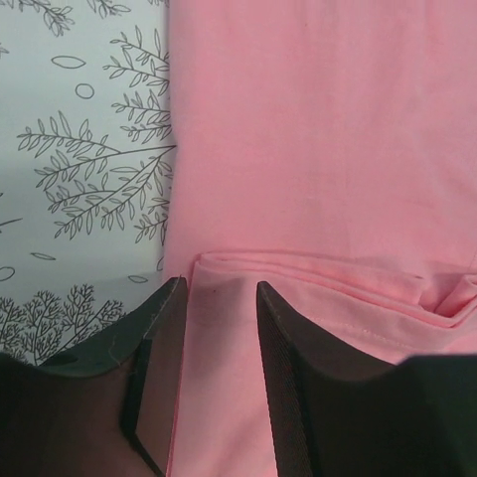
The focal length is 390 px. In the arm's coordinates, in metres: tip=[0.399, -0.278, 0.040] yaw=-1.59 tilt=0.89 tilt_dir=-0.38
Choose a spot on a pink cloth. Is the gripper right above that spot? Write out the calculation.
Pink cloth: at (363, 138)
Spot straight below the gripper: (208, 284)
Gap right in the image ≈ 0.078 m
Gap up in the image ≈ 0.065 m
Image right, in the arm's axes = (cos(yaw), sin(yaw)) = (cos(-1.59), sin(-1.59)) = (-0.019, -1.000)
Image up, in the arm's axes = (-sin(yaw), cos(yaw)) = (1.000, -0.019)
Move = gap right × image right + gap up × image up = 0.078 × (-0.019, -1.000) + 0.065 × (1.000, -0.019) = (0.064, -0.079) m
Target = tip + move = (0.399, -0.278) + (0.064, -0.079) = (0.463, -0.357) m
Length of the move = √(0.064² + (-0.079)²) = 0.102 m
Lined up (within 0.02 m)? 0.102 ≥ 0.02, so no
